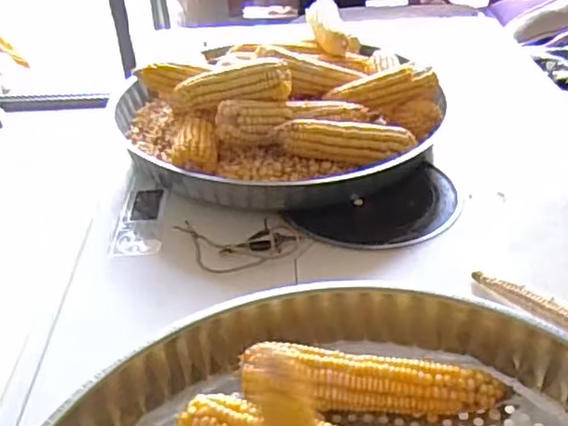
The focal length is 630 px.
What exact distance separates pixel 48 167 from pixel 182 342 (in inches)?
68.85

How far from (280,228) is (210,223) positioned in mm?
84

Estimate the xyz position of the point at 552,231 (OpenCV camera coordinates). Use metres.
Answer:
(0.311, 0.021, 0.721)

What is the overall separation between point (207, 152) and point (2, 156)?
159.6cm

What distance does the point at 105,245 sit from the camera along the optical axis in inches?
29.09

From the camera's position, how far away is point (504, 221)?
2.432 ft

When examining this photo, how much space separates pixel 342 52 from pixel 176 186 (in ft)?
1.10

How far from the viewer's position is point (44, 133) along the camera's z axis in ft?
7.25

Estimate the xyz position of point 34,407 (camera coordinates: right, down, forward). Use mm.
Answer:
(-219, 172, 563)

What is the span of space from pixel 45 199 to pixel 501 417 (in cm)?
179.0

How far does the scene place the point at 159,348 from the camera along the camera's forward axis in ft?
1.76

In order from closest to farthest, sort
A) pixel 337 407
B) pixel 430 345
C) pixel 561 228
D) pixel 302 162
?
pixel 337 407
pixel 430 345
pixel 561 228
pixel 302 162

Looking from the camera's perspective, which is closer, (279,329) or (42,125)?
(279,329)

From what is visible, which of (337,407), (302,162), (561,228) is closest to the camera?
(337,407)

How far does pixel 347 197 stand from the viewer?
0.77 meters

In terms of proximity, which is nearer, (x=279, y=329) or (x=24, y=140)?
(x=279, y=329)

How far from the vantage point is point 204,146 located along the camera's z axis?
773 millimetres

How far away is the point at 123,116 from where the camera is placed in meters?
0.93

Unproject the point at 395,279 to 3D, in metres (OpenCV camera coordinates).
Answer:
(0.121, 0.072, 0.682)

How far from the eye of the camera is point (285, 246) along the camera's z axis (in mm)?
717

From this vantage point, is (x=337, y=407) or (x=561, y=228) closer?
(x=337, y=407)

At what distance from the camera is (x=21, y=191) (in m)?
2.04

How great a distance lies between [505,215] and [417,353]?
10.32 inches
